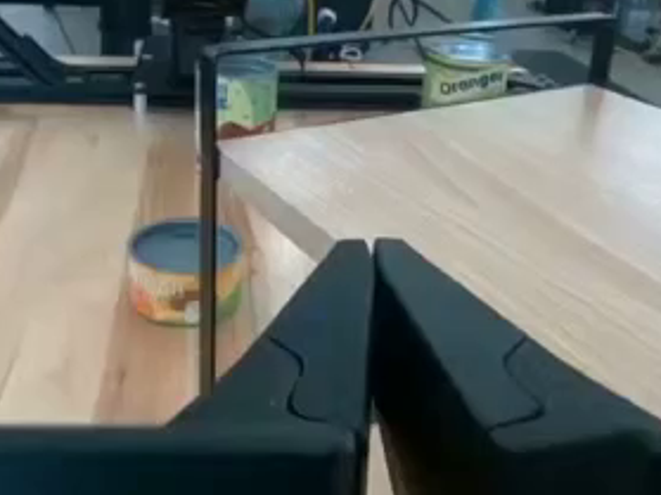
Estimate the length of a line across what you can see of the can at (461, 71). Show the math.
Actual span ≈ 6.4 cm
Edge pixels: (425, 71), (508, 71)
Span in pixels = 508 − 425 = 83 px
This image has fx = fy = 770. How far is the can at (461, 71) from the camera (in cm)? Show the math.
Depth = focal length × actual span / span in pixels = 770 × 6.4 / 83 = 59.4 cm
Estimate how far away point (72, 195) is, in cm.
55.5
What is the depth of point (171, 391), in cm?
36.3
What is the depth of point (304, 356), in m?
0.070
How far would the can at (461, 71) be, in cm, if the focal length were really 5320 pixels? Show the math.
Depth = focal length × actual span / span in pixels = 5320 × 6.4 / 83 = 410.2 cm
